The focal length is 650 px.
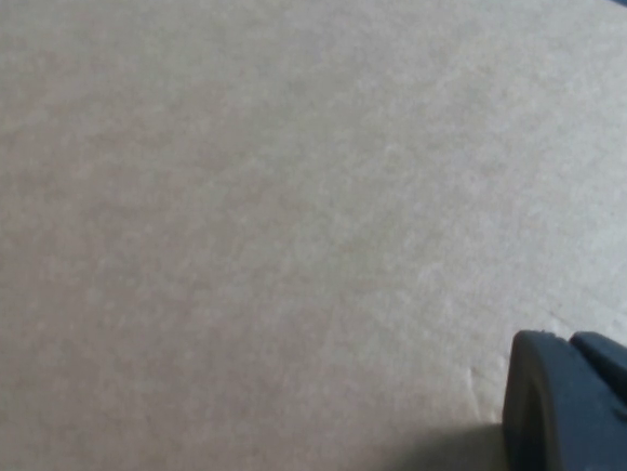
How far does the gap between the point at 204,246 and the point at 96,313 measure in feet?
0.088

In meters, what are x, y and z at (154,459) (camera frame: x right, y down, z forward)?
(-0.027, 0.038, 0.112)

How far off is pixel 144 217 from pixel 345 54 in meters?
0.086

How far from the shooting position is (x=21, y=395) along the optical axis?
0.380 feet

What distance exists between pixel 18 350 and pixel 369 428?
0.066 meters

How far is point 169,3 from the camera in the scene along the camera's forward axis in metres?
0.203

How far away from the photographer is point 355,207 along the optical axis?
0.157 m

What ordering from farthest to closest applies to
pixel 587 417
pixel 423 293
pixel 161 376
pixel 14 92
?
pixel 14 92
pixel 423 293
pixel 161 376
pixel 587 417

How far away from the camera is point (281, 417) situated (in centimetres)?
12.0

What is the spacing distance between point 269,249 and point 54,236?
0.046m

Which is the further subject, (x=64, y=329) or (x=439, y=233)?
(x=439, y=233)

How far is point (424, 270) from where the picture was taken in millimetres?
147

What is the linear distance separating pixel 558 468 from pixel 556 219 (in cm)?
10.1

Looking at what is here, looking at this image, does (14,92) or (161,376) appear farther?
(14,92)

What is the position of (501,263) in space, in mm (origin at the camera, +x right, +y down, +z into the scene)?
(43, 7, 152)

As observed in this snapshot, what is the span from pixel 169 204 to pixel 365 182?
48 millimetres

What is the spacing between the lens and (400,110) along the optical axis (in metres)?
0.183

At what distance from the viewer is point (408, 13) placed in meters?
0.217

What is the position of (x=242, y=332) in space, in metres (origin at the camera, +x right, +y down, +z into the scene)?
(-0.014, 0.019, 0.130)

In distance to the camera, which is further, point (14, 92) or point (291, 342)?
point (14, 92)

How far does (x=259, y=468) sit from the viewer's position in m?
0.113

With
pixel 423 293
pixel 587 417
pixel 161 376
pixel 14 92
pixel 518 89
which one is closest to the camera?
pixel 587 417

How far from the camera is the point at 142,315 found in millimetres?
130
